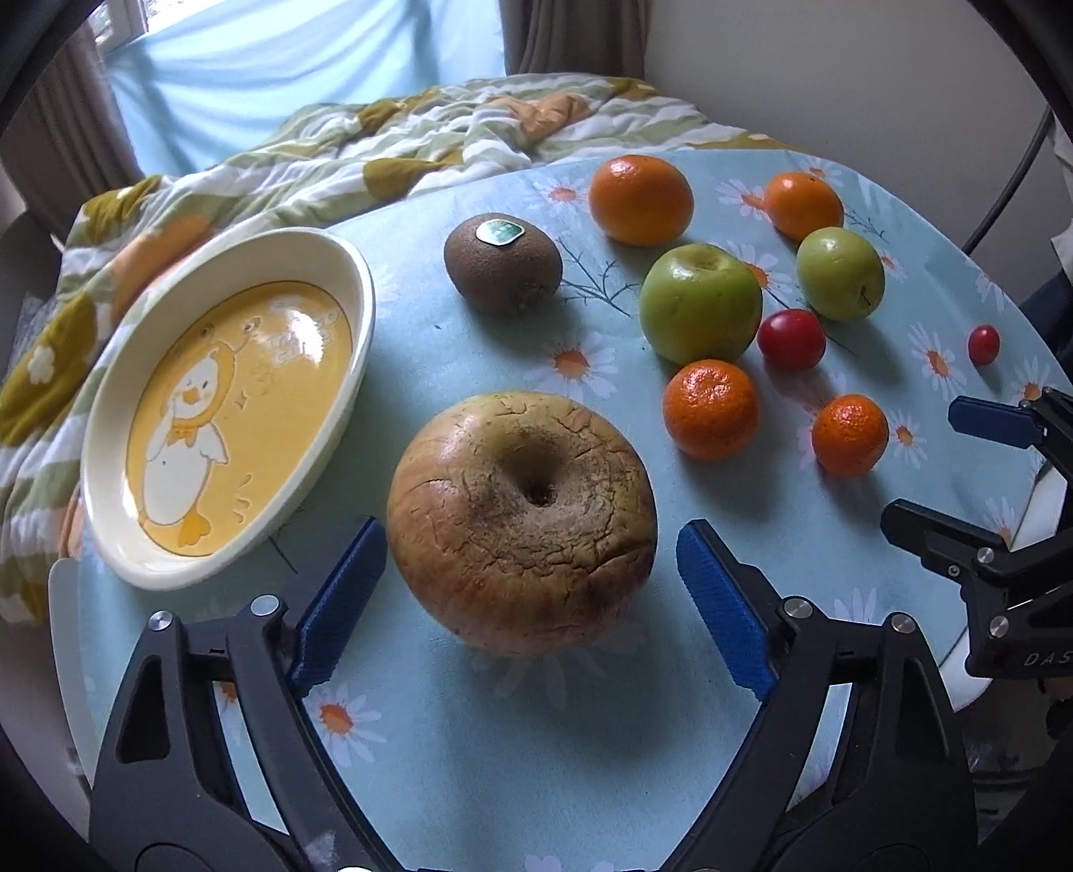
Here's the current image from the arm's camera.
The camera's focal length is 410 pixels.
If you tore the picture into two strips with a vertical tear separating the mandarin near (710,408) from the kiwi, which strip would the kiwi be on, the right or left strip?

Left.

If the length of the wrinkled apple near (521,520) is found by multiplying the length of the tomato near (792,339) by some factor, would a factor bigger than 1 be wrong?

No.

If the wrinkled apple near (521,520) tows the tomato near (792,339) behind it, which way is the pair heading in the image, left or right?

Left.

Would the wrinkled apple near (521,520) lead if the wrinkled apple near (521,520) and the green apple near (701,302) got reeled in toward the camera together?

Yes.

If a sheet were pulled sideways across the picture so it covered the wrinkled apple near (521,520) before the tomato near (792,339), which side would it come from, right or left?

Left.

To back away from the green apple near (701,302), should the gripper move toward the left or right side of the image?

Left.

